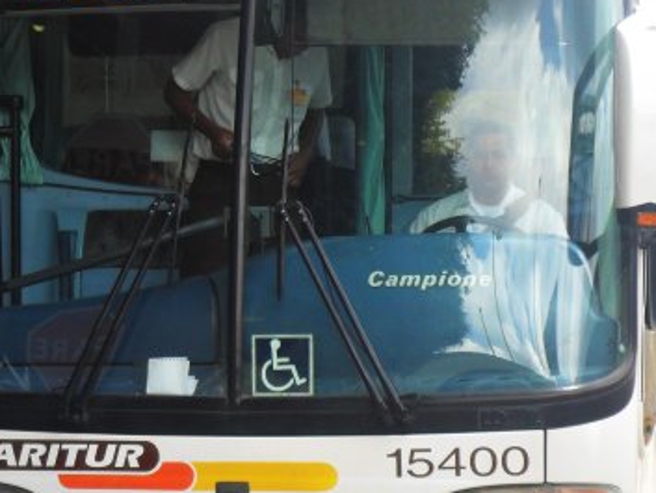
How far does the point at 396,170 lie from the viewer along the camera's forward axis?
14240 millimetres

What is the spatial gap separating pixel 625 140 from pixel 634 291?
2.53 ft

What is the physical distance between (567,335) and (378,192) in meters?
0.84

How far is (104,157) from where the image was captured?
14746 mm

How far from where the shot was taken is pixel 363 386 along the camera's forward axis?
1369cm

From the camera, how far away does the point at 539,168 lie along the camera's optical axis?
14.1m

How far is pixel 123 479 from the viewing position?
13.8 metres

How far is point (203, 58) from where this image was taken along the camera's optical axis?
14.5 meters

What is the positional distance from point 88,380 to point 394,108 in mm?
1362

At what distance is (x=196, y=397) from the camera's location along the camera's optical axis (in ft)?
45.5

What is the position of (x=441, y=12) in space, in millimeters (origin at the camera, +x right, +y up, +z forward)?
(369, 763, 14387)

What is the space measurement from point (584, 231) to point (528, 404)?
72 centimetres

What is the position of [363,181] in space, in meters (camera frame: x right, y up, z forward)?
(0.11, 0.21, 14.24)

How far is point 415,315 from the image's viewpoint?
13.9m

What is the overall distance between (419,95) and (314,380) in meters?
1.11

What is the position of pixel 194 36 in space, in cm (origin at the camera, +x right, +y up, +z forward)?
(-44, 69, 1457)

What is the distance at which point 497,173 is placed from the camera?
1416cm

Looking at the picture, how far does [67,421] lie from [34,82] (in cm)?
157
